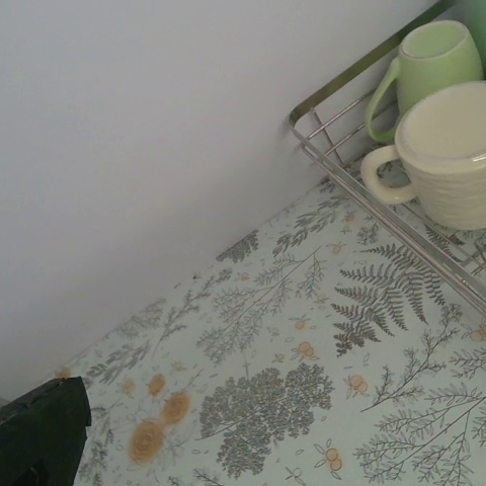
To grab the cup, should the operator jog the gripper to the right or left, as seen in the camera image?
Right.

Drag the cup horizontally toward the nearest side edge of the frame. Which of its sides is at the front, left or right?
Right.

